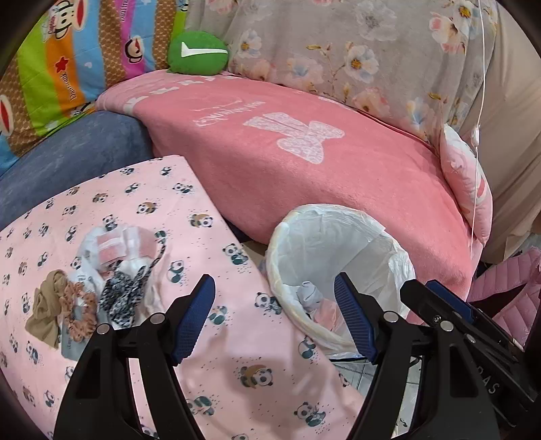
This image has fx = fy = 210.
The distance separating point (245,145) and the white tick at (197,52) is roughly 88.1 cm.
Measured from the camera, the farther of the white tick at (197,52) and the white bow motif at (309,144) is the white tick.
Judging by eye, point (330,239) is 40.9 cm from the camera.
Measured in 3D, the distance from the white bow motif at (309,144) to point (193,104) is 37.0 cm.
Between point (193,104) and point (245,145), the one closer to the camera is point (245,145).
Weighing point (300,268) against point (416,162) for camera distance, the nearer is point (300,268).
